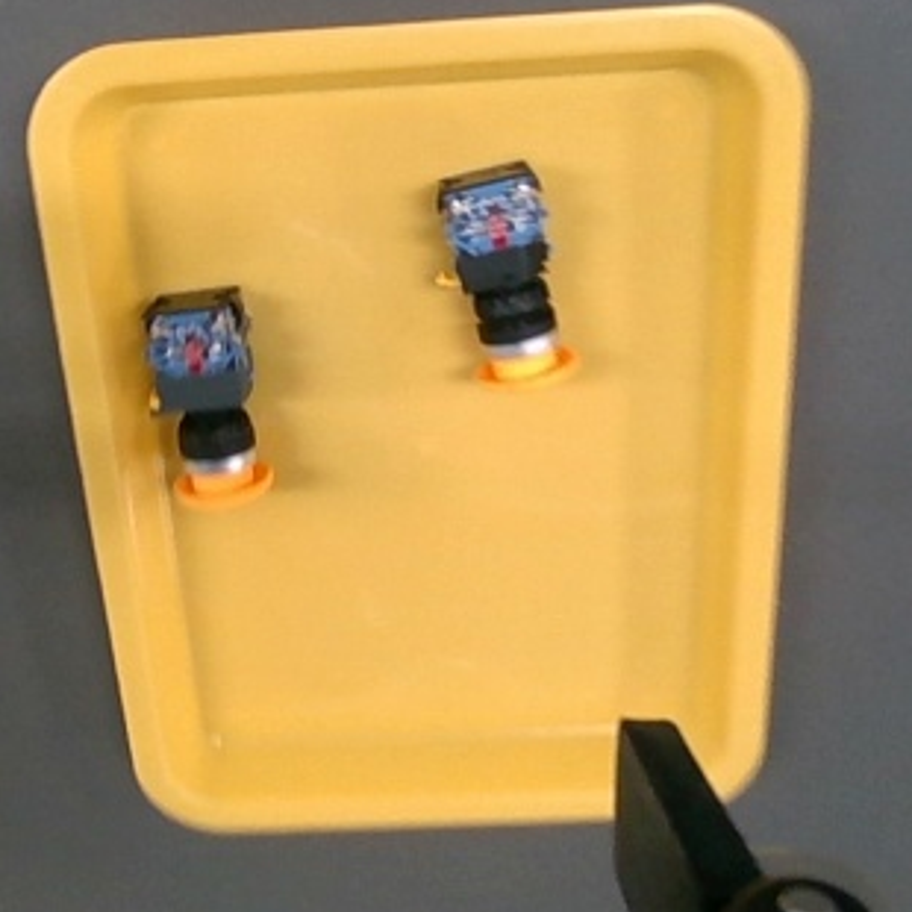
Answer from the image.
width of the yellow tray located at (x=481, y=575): 26.4 centimetres
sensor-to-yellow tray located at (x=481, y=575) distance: 47.6 centimetres
